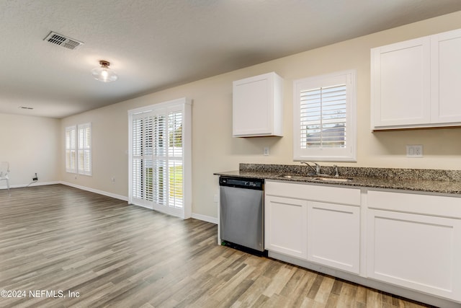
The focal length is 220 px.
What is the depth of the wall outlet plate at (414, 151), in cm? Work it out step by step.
Edges: (406, 151), (422, 151)
Actual size: about 17.1 cm
Size in pixels = 422 - 406 = 16 px
Depth = focal length * actual size / size in pixels = 220 * 17.1 / 16 = 235.1 cm
